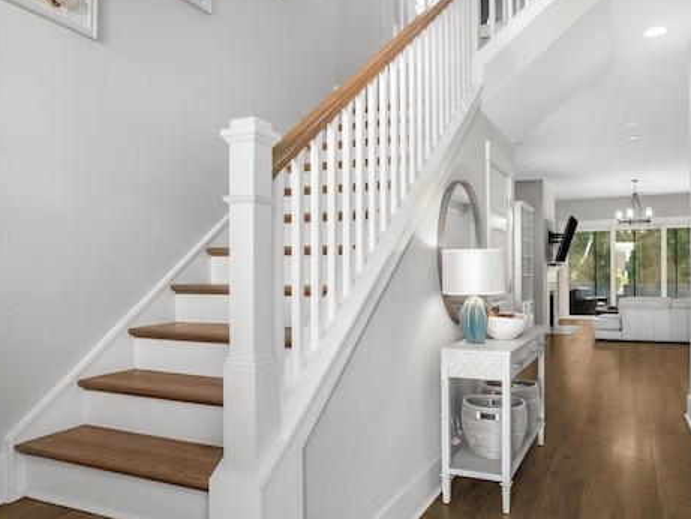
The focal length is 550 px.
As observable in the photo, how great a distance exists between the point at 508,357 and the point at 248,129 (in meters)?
1.65

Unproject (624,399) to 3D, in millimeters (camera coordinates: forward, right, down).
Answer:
(4494, 2398, 1206)

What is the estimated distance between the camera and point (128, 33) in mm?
2589

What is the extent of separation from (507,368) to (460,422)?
71 cm

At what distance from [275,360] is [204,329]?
91 cm

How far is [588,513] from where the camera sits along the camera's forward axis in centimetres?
241

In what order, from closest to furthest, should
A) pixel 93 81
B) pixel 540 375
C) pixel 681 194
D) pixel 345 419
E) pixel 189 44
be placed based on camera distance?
pixel 345 419 < pixel 93 81 < pixel 189 44 < pixel 540 375 < pixel 681 194

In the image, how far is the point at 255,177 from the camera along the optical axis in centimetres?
160

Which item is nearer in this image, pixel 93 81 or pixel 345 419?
pixel 345 419

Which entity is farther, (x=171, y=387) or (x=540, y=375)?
(x=540, y=375)

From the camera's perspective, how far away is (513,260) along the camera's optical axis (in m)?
5.89

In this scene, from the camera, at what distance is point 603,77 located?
15.2 ft

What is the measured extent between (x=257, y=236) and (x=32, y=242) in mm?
1095

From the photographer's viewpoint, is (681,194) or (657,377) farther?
(681,194)

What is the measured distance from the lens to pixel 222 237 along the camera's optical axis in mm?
3116

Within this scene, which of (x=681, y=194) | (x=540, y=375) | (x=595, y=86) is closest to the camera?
(x=540, y=375)

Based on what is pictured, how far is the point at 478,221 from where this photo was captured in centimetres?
373

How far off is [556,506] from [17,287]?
2493 mm

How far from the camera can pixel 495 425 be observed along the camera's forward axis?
270cm

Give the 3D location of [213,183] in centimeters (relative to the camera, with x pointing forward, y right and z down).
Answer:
(305, -71, -41)

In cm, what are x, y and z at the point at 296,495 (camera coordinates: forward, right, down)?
(168, -15, 72)

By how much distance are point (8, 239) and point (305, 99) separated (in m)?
2.24

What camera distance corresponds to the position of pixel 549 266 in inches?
404
